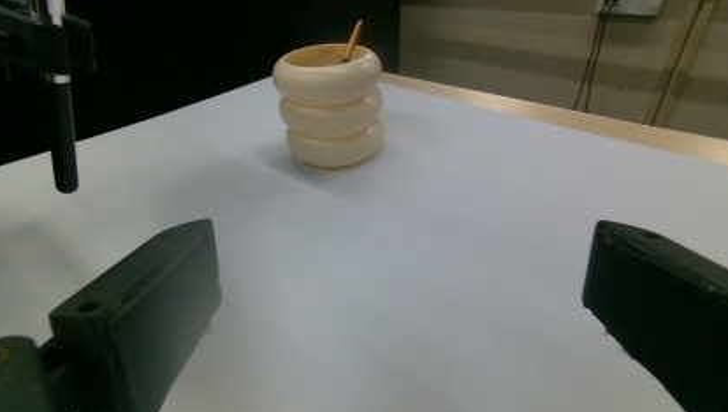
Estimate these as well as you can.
Prompt: Need to know if the spot at pixel [658, 229] is further from the camera than the spot at pixel [262, 326].
Response: yes

Prompt: From the camera's viewpoint, is the spot at pixel [201, 168] closer in than the spot at pixel [51, 57]?
Response: no

Prompt: camera to the spot at pixel [55, 206] distance pls
Response: It's roughly 36.4 cm from the lens.

Prompt: How far off is the spot at pixel [334, 92] from whoever took this picture?
Response: Around 33.0 cm.

Prompt: Please tell me the depth of the spot at pixel [528, 212] as seen from the camera.
Response: Estimated at 30.3 cm.

Prompt: Give me the direct distance from the spot at pixel [201, 168] to the spot at pixel [658, 229].
Response: 41.0 cm

